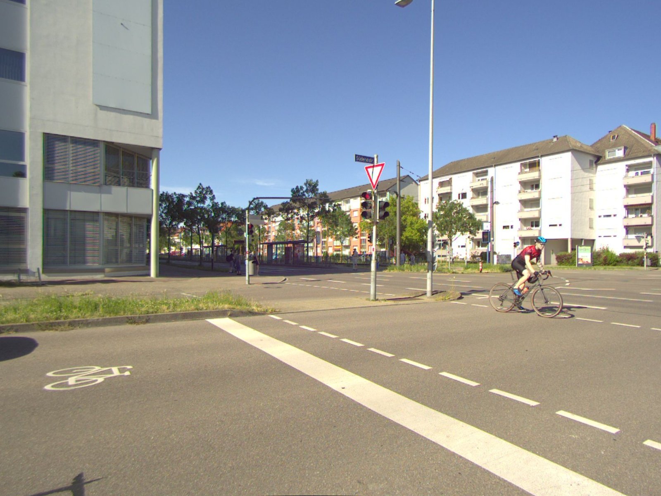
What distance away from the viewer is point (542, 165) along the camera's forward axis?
5857cm

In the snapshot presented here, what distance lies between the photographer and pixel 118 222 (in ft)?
71.6

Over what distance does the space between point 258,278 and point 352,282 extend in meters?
5.37

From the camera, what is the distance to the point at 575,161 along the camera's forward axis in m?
57.2

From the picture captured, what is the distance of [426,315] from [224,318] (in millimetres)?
4366

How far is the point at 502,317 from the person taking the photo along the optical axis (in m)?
8.88

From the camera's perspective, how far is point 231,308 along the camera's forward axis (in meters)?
8.76

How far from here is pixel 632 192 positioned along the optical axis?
56.9 metres

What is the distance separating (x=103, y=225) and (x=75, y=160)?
3365mm

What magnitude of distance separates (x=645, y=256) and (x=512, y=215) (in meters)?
16.5

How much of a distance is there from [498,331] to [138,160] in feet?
74.3

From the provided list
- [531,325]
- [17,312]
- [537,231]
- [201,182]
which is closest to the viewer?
[17,312]

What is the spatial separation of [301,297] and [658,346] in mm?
7879

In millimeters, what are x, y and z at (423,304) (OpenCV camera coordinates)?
(2496, 1448, 11058)

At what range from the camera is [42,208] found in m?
19.3

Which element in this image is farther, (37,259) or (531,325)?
(37,259)

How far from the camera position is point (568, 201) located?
56050 millimetres

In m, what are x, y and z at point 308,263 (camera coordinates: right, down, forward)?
(-2.23, 1.47, 41.26)

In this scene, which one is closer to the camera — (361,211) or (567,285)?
(361,211)

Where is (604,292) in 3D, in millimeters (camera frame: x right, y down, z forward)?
(9447, 1470, 14461)

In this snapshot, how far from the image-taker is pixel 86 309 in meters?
7.49

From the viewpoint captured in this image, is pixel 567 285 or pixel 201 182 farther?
pixel 201 182

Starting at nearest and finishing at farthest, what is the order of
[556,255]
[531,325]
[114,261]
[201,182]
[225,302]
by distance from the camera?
[531,325] → [225,302] → [114,261] → [201,182] → [556,255]
